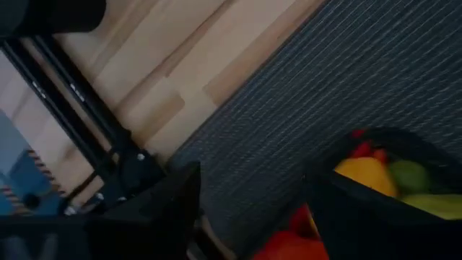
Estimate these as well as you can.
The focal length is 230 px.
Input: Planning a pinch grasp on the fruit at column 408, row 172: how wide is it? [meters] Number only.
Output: 0.028
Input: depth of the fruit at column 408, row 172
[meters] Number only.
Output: 0.186
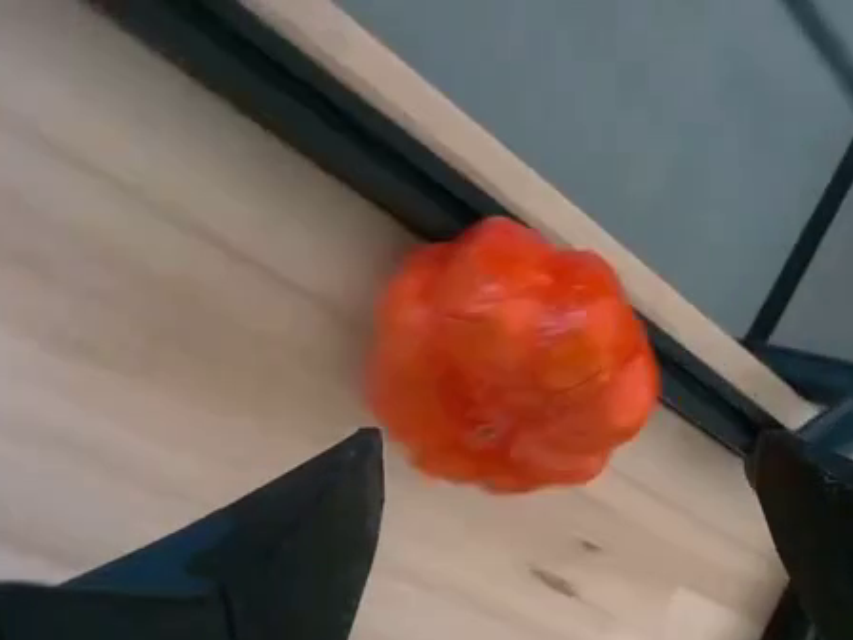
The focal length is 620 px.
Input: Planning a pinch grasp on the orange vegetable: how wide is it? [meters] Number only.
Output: 0.077
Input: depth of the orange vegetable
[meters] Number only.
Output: 0.155
